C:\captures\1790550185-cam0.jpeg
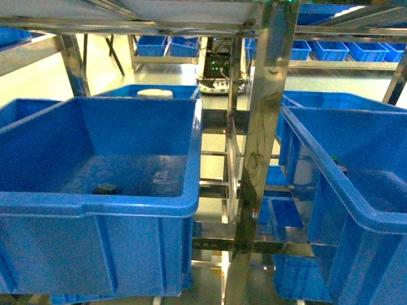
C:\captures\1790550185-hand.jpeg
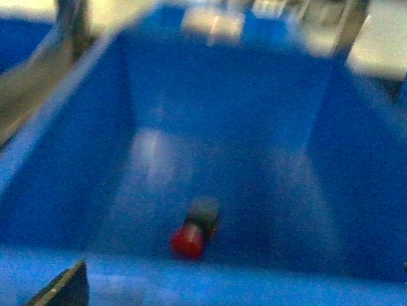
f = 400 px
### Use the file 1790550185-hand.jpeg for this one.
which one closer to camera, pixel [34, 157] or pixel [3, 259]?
Pixel [3, 259]

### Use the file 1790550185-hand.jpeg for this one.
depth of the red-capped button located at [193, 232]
Roughly 443 mm

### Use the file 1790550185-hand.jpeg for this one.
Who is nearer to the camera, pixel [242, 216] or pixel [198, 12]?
Pixel [242, 216]

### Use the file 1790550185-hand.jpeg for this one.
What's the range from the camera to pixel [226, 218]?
Roughly 528 mm

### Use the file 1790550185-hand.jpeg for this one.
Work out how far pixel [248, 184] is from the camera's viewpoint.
Roughly 603 mm

